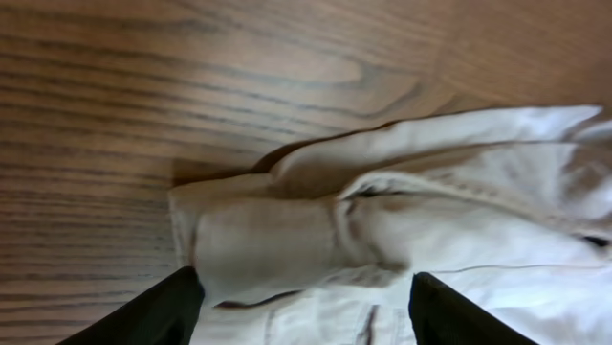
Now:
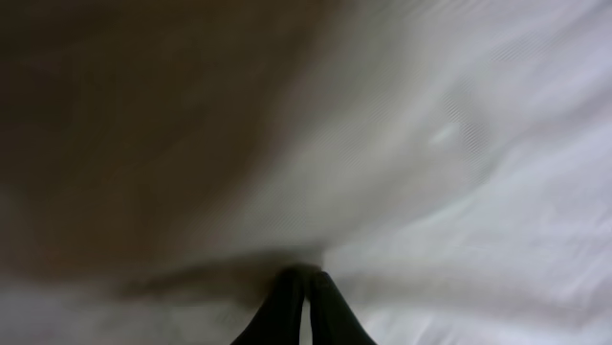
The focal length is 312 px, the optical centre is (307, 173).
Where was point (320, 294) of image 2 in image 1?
on the gripper
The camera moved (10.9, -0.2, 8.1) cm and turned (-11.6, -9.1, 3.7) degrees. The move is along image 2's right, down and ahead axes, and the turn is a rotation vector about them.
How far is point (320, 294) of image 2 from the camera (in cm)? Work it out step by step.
In image 1: it moves with the camera, so can't triangulate
Estimated depth: about 7.5 cm
